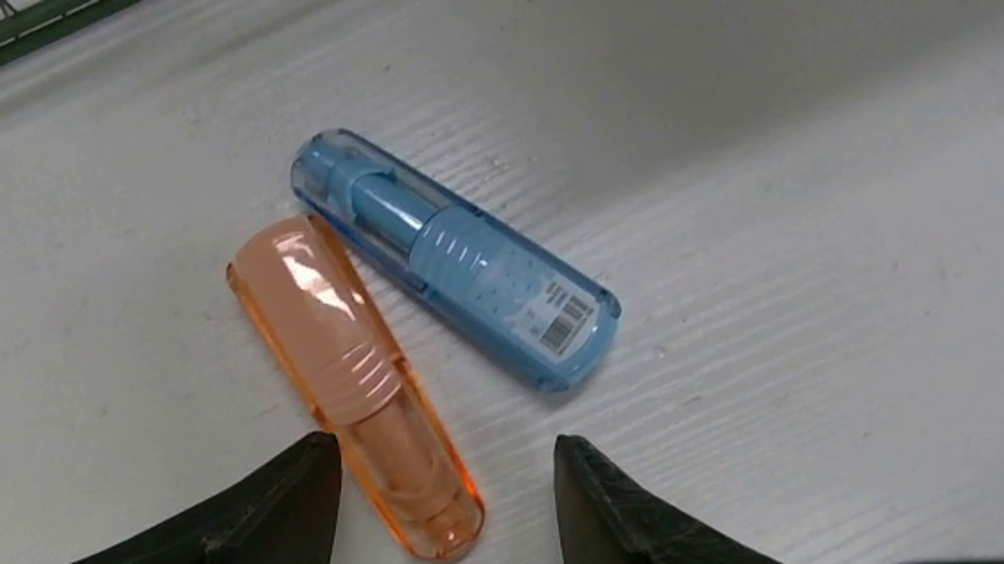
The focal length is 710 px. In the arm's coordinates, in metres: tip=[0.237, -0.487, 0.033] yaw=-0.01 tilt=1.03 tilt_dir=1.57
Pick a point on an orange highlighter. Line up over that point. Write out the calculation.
Orange highlighter: at (293, 279)
Spot straight below the gripper: (446, 448)
Error right in the picture ≈ -0.034 m
Error up in the picture ≈ 0.039 m
Picture right, in the arm's axes = (cos(yaw), sin(yaw)) = (cos(-0.01), sin(-0.01)) = (1.000, -0.010)
Picture up, in the arm's axes = (-sin(yaw), cos(yaw)) = (0.010, 1.000)
Move = error right × picture right + error up × picture up = -0.034 × (1.000, -0.010) + 0.039 × (0.010, 1.000) = (-0.034, 0.039) m
New position = tip + move = (0.237, -0.487) + (-0.034, 0.039) = (0.203, -0.448) m
Length of the move = √((-0.034)² + 0.039²) = 0.052 m
Lined up to begin with (within 0.02 m)? 0.052 ≥ 0.02, so no
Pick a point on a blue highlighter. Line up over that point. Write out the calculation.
Blue highlighter: at (536, 315)
Spot straight below the gripper: (446, 448)
Error right in the picture ≈ 0.020 m
Error up in the picture ≈ 0.029 m
Picture right, in the arm's axes = (cos(yaw), sin(yaw)) = (cos(-0.01), sin(-0.01)) = (1.000, -0.010)
Picture up, in the arm's axes = (-sin(yaw), cos(yaw)) = (0.010, 1.000)
Move = error right × picture right + error up × picture up = 0.020 × (1.000, -0.010) + 0.029 × (0.010, 1.000) = (0.020, 0.029) m
New position = tip + move = (0.237, -0.487) + (0.020, 0.029) = (0.257, -0.458) m
Length of the move = √(0.020² + 0.029²) = 0.035 m
Lined up to begin with (within 0.02 m)? 0.035 ≥ 0.02, so no
